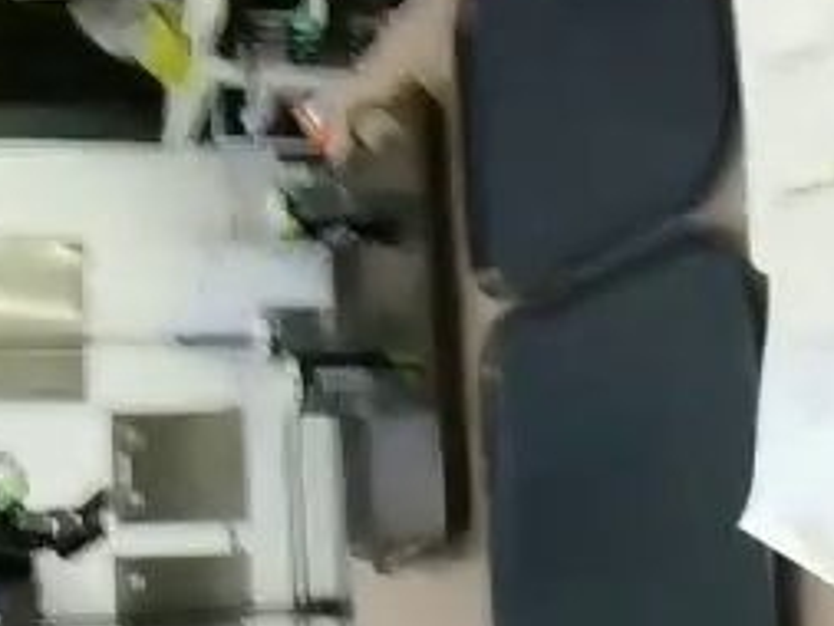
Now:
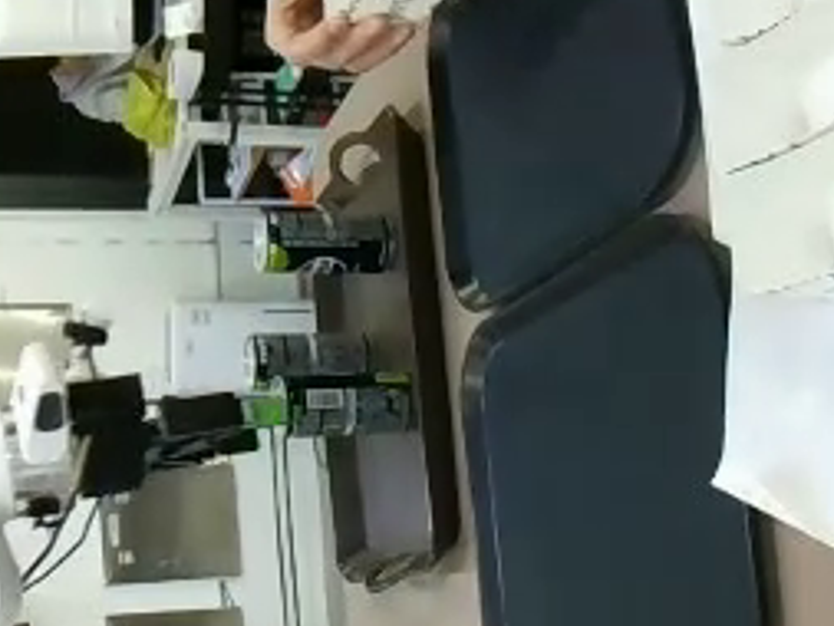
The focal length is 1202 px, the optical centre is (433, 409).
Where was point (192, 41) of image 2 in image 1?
out of view
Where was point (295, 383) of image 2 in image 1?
[307, 361]
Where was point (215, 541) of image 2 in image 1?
[224, 483]
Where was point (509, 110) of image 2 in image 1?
[537, 94]
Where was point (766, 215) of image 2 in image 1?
[810, 249]
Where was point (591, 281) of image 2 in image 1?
[618, 284]
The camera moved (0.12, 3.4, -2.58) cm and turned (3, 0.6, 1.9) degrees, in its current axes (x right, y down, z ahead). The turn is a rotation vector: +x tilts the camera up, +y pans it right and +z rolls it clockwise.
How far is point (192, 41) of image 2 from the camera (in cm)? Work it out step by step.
Match in image 1: out of view, so can't triangulate
Depth ≈ 246.9 cm
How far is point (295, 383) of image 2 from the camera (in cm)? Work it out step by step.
Match in image 1: (307, 361)
Lens distortion: small
Without the rotation = (307, 361) rotated by (-3, -0.6, -1.9) degrees = (294, 428)
Disparity in y = 428 - 383 = 45 px
Pixels from centre = 428 - 409 = 19 px
Depth = (focal length · move down - pixels from centre · move ahead) / disparity = (1202 · 3.4 - 19 · (-2.58)) / 45 = (4086.8 - (-49.02)) / 45 = 4135.82 / 45 = 91.9 cm
